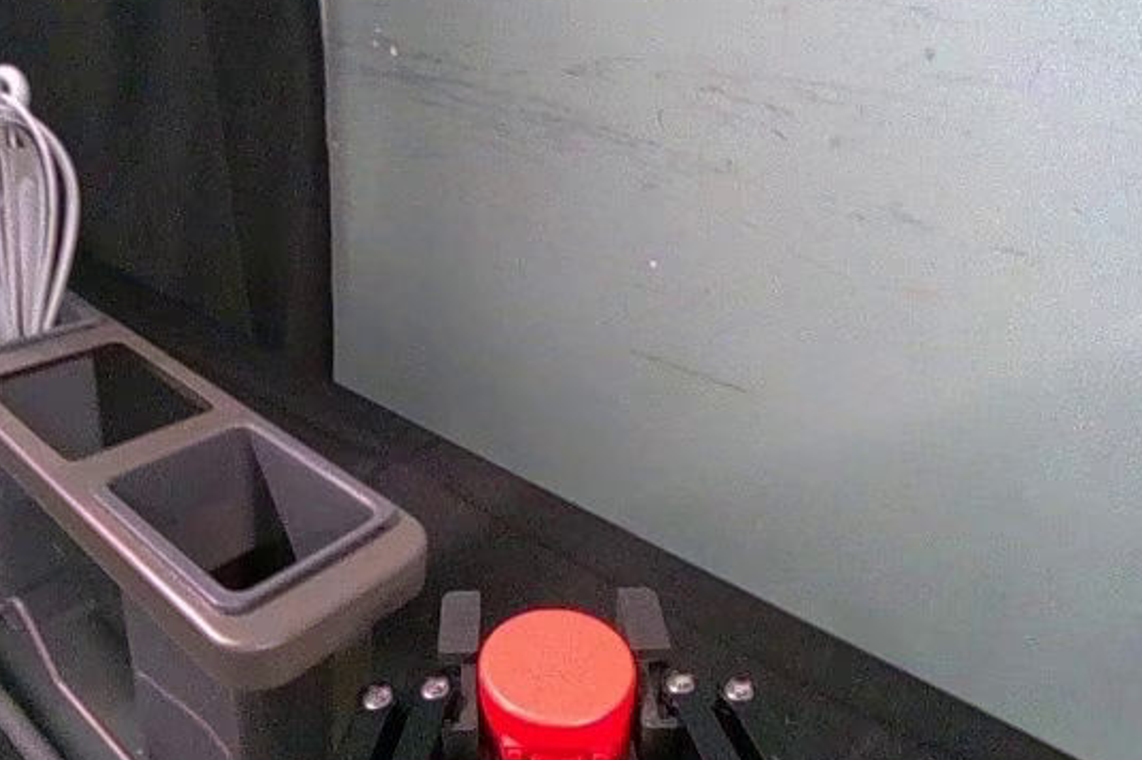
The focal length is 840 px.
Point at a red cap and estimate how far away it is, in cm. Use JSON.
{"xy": [558, 671], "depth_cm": 13.1}
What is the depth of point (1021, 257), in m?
0.575
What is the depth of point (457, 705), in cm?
13.1
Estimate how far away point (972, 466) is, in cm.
63.5
